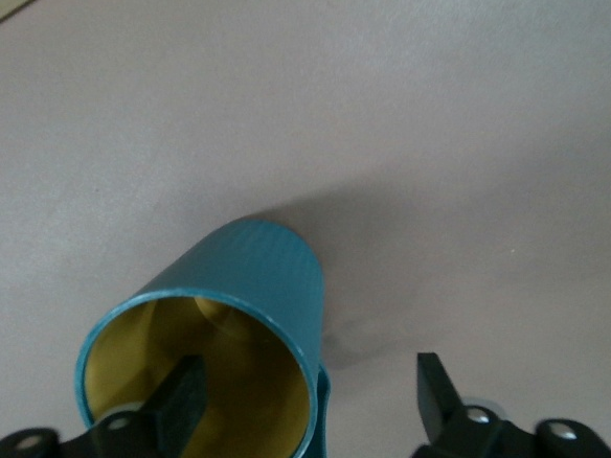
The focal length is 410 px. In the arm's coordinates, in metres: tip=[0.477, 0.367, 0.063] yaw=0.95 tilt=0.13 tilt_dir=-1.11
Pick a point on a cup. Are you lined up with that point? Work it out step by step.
Cup: pixel (262, 268)
Going straight down, the gripper lands at: (310, 364)
Offset right in the picture ≈ -0.018 m
Offset up in the picture ≈ 0.040 m
Picture right, in the arm's axes = (cos(yaw), sin(yaw)) = (cos(0.95), sin(0.95)) = (0.582, 0.813)
Picture up, in the arm's axes = (-sin(yaw), cos(yaw)) = (-0.813, 0.582)
Move = offset right * picture right + offset up * picture up = -0.018 * (0.582, 0.813) + 0.040 * (-0.813, 0.582) = (-0.043, 0.009) m
Goal = tip + move = (0.477, 0.367) + (-0.043, 0.009) = (0.434, 0.376) m
Length of the move = sqrt((-0.043)^2 + 0.009^2) = 0.044 m
Lined up (within 0.02 m)? 0.044 >= 0.02, so no
